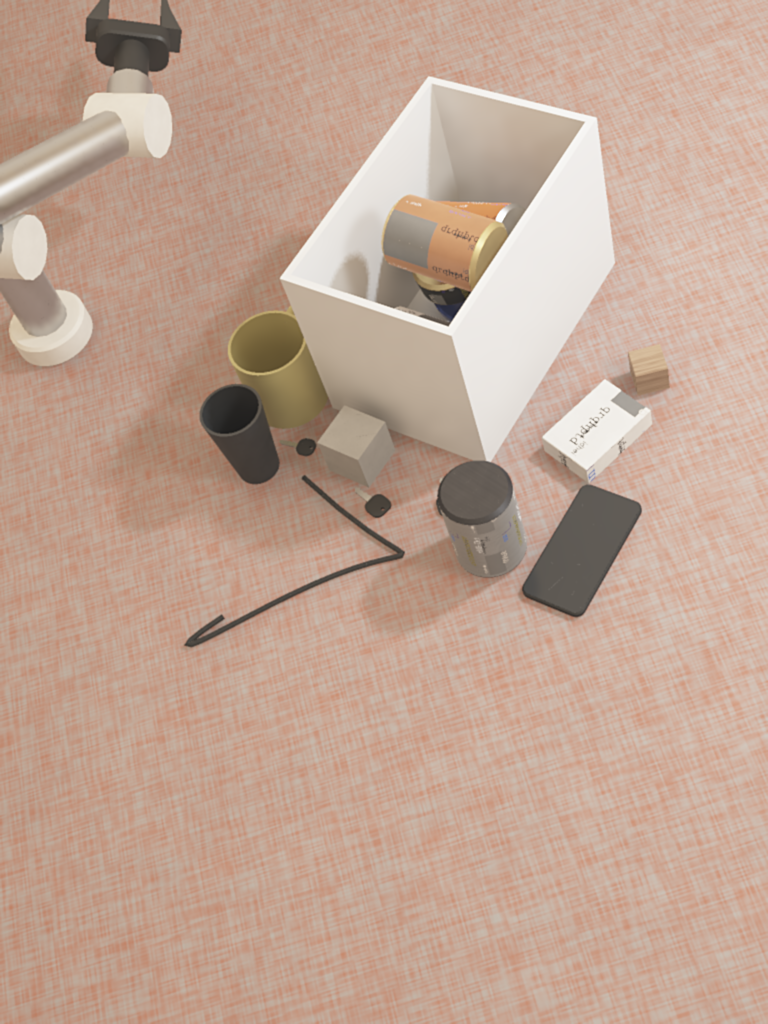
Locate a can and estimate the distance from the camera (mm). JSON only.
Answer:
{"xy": [441, 241], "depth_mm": 1466}

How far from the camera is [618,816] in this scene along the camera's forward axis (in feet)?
4.410

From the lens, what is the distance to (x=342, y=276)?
1.570m

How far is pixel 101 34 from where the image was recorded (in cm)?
181.3

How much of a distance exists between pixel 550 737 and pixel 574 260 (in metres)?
0.517

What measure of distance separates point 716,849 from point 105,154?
100.9cm

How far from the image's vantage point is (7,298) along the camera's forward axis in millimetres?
1721

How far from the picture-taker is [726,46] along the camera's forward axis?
183.6 cm

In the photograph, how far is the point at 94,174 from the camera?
196.0 centimetres

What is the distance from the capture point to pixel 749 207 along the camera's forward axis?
5.548 feet

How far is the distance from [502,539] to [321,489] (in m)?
0.244

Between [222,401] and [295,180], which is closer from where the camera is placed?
[222,401]

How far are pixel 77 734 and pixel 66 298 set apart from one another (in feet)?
1.859

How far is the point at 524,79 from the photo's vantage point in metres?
1.882

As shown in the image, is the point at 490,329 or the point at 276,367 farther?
the point at 276,367

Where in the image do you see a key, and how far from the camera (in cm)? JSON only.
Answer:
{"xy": [302, 446], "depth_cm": 164.1}

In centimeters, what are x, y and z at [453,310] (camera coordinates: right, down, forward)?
(7.9, -22.8, 168.5)

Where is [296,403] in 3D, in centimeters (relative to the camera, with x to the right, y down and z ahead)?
(-9.6, -11.9, 163.0)

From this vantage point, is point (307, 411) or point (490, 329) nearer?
point (490, 329)
